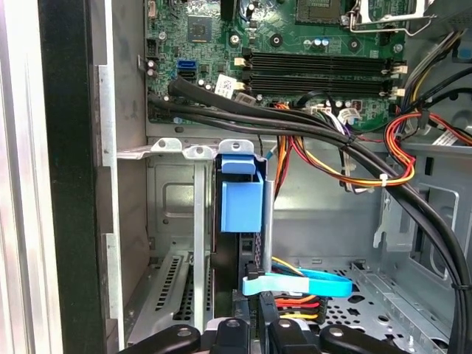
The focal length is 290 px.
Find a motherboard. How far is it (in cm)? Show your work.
Pixel: (287, 48)
Opposite edges: (147, 31), (389, 70)
Size in pixels = sqrt((389 - 147)^2 + (70 - 31)^2) = 245 px
Physical size: about 22.9 cm
Distance = focal length * physical size / size in pixels = 290 * 22.9 / 245 = 27.1 cm
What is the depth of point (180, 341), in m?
0.10
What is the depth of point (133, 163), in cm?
24.9
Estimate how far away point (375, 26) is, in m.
0.27
